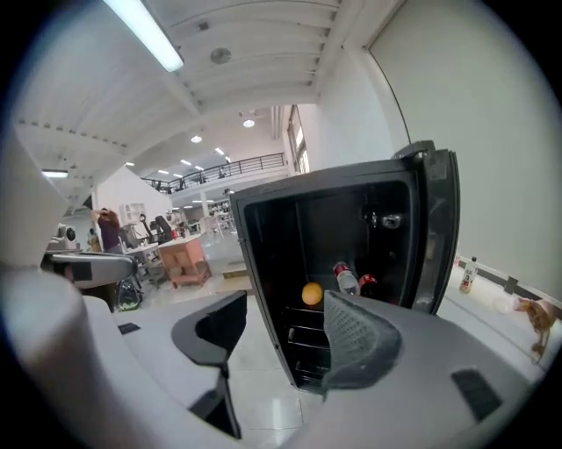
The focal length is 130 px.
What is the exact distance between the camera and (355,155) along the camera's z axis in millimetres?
1466

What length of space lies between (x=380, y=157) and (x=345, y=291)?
1.35 meters

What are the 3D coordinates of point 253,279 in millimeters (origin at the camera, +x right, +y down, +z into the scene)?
(-82, 146, 347)

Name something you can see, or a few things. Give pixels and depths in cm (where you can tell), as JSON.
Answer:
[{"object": "clear bottle", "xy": [349, 280]}, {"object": "fruit", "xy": [312, 294], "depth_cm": 38.6}, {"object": "fridge door", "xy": [436, 231]}, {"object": "black fridge", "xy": [256, 264], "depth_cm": 33.7}]

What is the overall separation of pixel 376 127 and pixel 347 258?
53.86 inches

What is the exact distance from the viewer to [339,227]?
525 millimetres

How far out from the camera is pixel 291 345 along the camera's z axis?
1.398ft

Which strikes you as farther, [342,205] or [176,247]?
[176,247]

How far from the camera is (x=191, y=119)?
1691 mm

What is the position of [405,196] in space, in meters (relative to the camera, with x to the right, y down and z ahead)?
(0.213, -0.052, 0.181)

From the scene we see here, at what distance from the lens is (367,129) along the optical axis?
1.10m

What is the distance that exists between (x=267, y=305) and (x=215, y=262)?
8.202 ft

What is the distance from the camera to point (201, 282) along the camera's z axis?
2078mm

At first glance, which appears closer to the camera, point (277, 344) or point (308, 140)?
point (277, 344)

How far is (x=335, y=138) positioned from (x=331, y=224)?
1.97 metres

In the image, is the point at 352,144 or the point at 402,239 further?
the point at 352,144

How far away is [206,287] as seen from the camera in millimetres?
2029

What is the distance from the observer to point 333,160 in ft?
6.88
